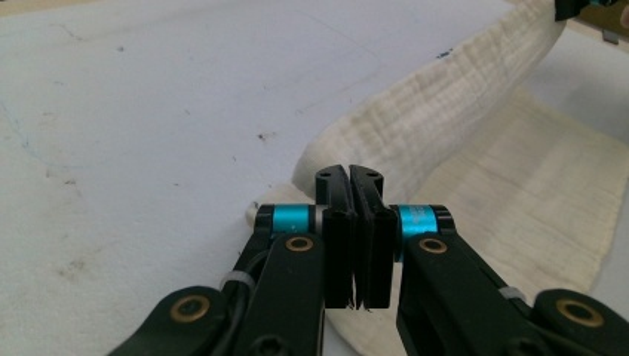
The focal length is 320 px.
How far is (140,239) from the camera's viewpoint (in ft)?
0.543

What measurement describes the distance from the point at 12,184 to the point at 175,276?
0.358 ft

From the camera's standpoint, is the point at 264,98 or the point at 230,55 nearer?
the point at 264,98

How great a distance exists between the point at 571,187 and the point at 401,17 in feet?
0.897

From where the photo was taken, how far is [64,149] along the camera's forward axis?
195 mm

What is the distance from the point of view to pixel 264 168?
8.19 inches

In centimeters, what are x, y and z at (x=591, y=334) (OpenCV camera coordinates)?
(4.3, 2.4, 5.0)

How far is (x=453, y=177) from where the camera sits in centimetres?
22.8

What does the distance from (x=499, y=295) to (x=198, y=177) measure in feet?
0.574

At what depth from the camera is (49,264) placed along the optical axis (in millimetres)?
151

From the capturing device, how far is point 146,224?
0.562ft

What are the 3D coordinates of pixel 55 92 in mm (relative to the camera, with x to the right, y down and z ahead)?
(-183, -60, 225)

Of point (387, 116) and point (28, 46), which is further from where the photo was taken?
point (28, 46)

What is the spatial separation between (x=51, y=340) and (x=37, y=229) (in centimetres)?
5.9

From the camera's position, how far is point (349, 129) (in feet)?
0.519

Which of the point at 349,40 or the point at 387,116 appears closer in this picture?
the point at 387,116

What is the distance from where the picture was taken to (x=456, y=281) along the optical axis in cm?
6.1
